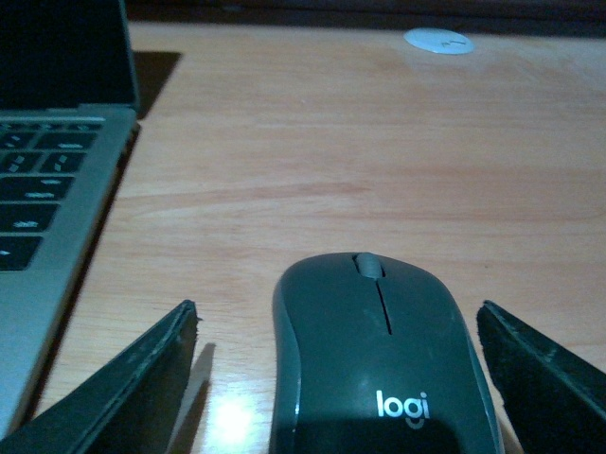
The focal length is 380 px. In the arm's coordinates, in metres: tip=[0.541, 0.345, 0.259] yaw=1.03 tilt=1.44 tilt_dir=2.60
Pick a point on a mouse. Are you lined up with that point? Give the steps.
Mouse: at (379, 370)
Where the gripper would land if lowered straight down: (332, 321)
Error right in the picture: about 0.010 m
Error up in the picture: about -0.015 m
Picture right, in the arm's axes = (cos(yaw), sin(yaw)) = (cos(1.03), sin(1.03)) = (0.515, 0.857)
Picture up, in the arm's axes = (-sin(yaw), cos(yaw)) = (-0.857, 0.515)
Move = error right * picture right + error up * picture up = 0.010 * (0.515, 0.857) + (-0.015) * (-0.857, 0.515) = (0.018, 0.001) m
Target = tip + move = (0.541, 0.345) + (0.018, 0.001) = (0.559, 0.346) m
Distance to move = sqrt(0.018^2 + 0.001^2) = 0.018 m
Lined up (within 0.02 m)? 0.018 < 0.02, so yes
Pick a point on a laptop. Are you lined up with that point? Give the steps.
Laptop: at (47, 189)
Where the gripper would land if lowered straight down: (332, 321)
Error right in the picture: about -0.120 m
Error up in the picture: about 0.076 m
Picture right, in the arm's axes = (cos(yaw), sin(yaw)) = (cos(1.03), sin(1.03)) = (0.515, 0.857)
Picture up, in the arm's axes = (-sin(yaw), cos(yaw)) = (-0.857, 0.515)
Move = error right * picture right + error up * picture up = -0.120 * (0.515, 0.857) + 0.076 * (-0.857, 0.515) = (-0.127, -0.064) m
Target = tip + move = (0.541, 0.345) + (-0.127, -0.064) = (0.414, 0.281) m
Distance to move = sqrt((-0.127)^2 + (-0.064)^2) = 0.142 m
Lined up (within 0.02 m)? 0.142 >= 0.02, so no
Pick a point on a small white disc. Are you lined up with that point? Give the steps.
Small white disc: at (437, 40)
Where the gripper would land if lowered straight down: (332, 321)
Error right in the picture: about 0.128 m
Error up in the picture: about 0.354 m
Picture right, in the arm's axes = (cos(yaw), sin(yaw)) = (cos(1.03), sin(1.03)) = (0.515, 0.857)
Picture up, in the arm's axes = (-sin(yaw), cos(yaw)) = (-0.857, 0.515)
Move = error right * picture right + error up * picture up = 0.128 * (0.515, 0.857) + 0.354 * (-0.857, 0.515) = (-0.237, 0.292) m
Target = tip + move = (0.541, 0.345) + (-0.237, 0.292) = (0.304, 0.637) m
Distance to move = sqrt((-0.237)^2 + 0.292^2) = 0.376 m
Lined up (within 0.02 m)? 0.376 >= 0.02, so no
